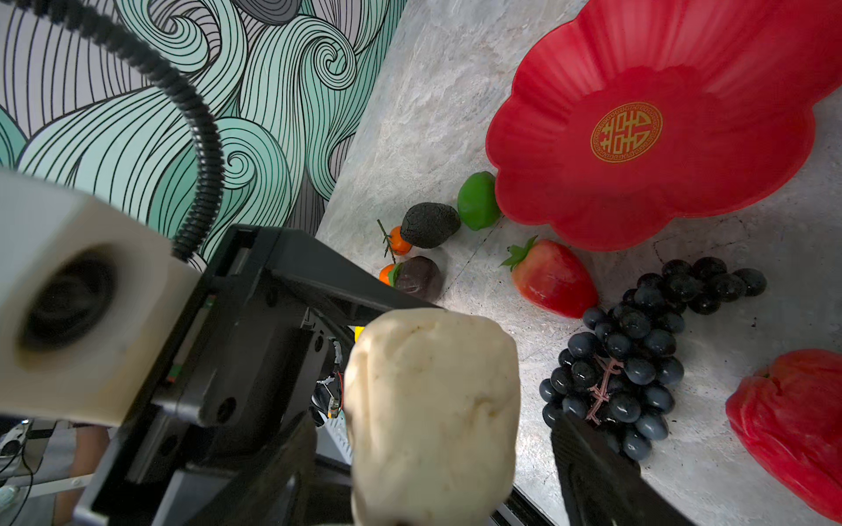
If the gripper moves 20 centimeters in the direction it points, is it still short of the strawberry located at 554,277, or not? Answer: No.
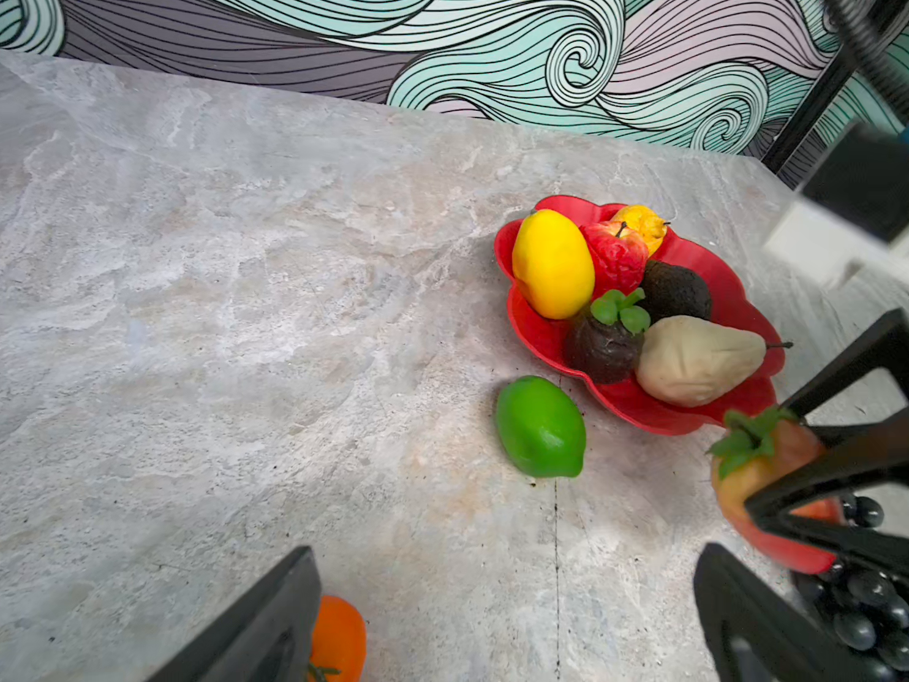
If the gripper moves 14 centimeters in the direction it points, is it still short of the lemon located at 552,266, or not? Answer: Yes.
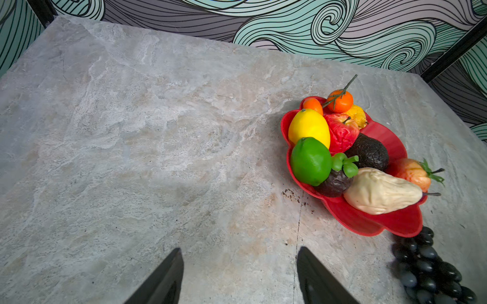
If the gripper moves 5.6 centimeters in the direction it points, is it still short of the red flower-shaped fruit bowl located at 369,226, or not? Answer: Yes.
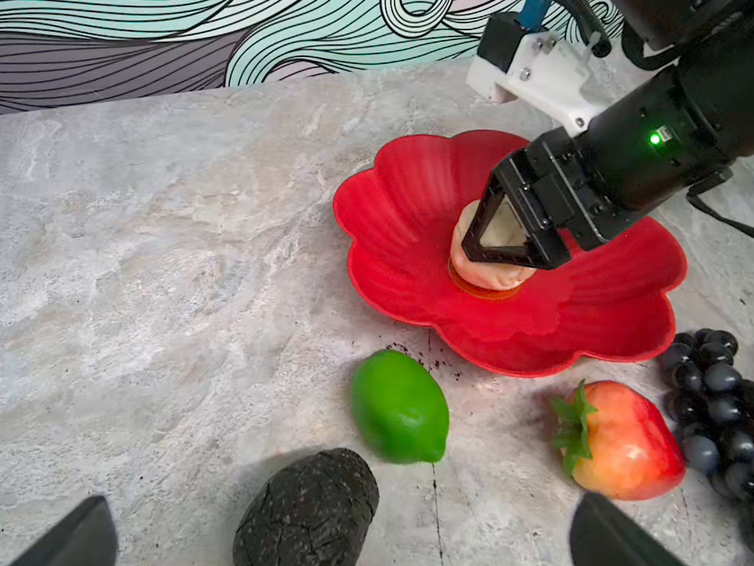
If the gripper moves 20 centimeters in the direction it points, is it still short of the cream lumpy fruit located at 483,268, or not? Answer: Yes.
